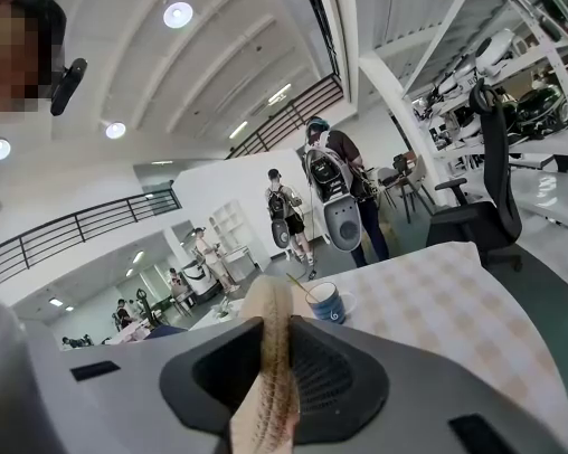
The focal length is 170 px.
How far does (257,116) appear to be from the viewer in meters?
7.32

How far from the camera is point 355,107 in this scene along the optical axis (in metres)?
3.86

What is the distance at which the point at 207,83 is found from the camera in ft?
14.75

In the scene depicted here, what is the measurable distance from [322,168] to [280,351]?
1.39 meters

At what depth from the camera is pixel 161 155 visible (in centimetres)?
509.6

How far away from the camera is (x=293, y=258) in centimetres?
358.8

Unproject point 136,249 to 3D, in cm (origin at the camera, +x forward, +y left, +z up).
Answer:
(431.7, 465.7, -68.5)

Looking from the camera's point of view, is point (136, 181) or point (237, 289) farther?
point (136, 181)

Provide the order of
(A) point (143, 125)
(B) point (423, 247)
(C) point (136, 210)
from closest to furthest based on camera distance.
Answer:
(B) point (423, 247) < (C) point (136, 210) < (A) point (143, 125)

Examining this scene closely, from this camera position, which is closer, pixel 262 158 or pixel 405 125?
pixel 405 125

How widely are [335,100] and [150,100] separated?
18.392 ft

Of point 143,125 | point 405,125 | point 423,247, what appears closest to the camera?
point 423,247

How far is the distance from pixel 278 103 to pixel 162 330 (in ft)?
29.21

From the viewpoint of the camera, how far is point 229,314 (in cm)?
50.9

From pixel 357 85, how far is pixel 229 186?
11.784 feet

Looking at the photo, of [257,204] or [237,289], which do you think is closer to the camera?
[237,289]

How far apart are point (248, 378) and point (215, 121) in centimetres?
851.6

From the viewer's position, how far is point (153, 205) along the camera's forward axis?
4.47m

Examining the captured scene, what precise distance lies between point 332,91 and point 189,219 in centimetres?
578.8

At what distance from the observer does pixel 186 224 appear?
529.7 cm

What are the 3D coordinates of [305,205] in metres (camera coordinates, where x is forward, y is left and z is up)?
(3.636, -0.471, 0.471)

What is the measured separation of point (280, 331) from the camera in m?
0.10

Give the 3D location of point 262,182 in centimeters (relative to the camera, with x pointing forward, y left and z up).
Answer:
(384.2, 49.9, 102.3)
